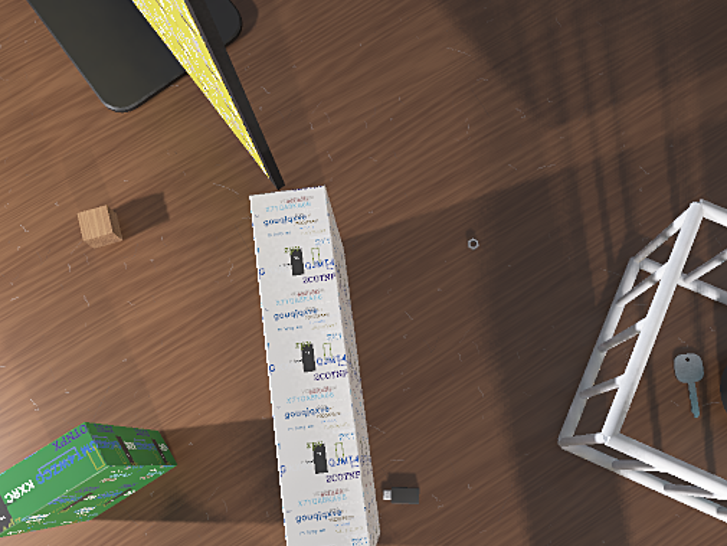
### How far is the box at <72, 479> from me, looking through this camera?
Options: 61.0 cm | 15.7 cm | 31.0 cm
61.0 cm

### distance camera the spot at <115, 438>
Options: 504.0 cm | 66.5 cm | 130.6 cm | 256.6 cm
66.5 cm

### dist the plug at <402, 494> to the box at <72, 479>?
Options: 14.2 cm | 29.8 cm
29.8 cm

